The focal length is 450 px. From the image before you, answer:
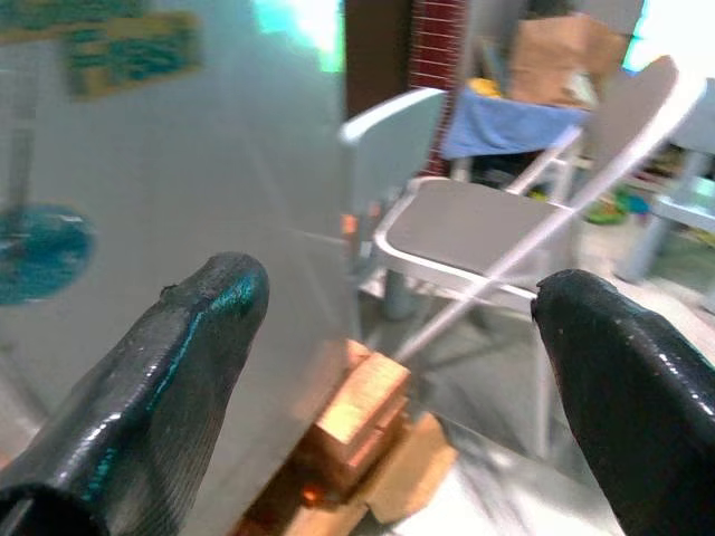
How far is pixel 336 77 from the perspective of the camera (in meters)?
0.524

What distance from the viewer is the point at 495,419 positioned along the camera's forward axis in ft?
3.048

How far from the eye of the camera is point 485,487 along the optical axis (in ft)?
2.703

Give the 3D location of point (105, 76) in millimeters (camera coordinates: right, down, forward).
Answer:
(-161, -119, 285)

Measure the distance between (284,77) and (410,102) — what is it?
0.423 m

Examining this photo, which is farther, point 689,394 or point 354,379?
point 354,379

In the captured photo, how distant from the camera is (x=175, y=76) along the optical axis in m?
0.329

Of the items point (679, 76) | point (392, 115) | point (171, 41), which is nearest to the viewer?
point (171, 41)

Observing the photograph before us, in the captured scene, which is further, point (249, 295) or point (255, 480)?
point (255, 480)

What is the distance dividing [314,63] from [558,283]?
0.449m

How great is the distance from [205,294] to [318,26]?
466 mm

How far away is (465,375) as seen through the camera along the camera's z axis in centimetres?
101.5

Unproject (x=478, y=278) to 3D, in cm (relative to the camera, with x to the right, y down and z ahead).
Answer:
(20.0, 2.5, 74.4)

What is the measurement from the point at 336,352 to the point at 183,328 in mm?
685

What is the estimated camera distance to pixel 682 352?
6.6 cm

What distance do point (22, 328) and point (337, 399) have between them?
0.550 metres

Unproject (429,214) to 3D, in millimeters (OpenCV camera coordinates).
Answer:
(142, -96, 891)

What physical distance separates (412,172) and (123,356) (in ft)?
2.975

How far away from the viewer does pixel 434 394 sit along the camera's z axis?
0.976m

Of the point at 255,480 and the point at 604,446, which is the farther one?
the point at 255,480

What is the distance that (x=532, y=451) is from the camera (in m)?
0.875

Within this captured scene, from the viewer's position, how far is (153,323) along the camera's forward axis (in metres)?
0.068

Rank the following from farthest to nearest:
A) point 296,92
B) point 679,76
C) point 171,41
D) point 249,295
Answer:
1. point 679,76
2. point 296,92
3. point 171,41
4. point 249,295
